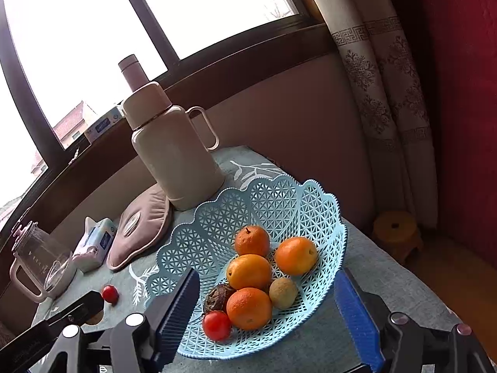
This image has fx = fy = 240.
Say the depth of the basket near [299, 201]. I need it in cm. Its depth is about 26.5cm.
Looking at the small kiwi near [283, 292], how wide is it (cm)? Maybe 2.5cm.
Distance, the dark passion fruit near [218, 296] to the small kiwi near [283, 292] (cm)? It's about 6.3cm.
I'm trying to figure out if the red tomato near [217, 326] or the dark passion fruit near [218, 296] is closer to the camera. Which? Should be the red tomato.
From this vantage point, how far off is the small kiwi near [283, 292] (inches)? Close to 7.8in.
